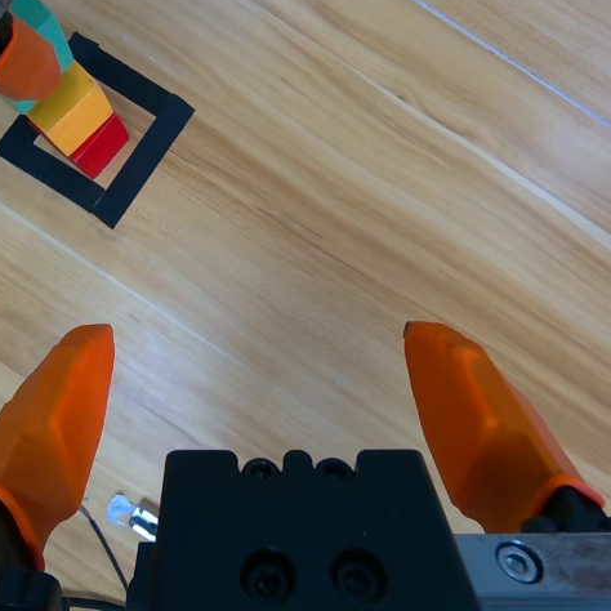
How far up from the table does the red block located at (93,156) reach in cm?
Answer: I'd say 3.6 centimeters.
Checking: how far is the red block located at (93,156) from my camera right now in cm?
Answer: It's about 33.1 centimeters away.
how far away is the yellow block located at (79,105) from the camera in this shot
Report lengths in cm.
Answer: The camera is 27.5 centimeters from the yellow block located at (79,105).
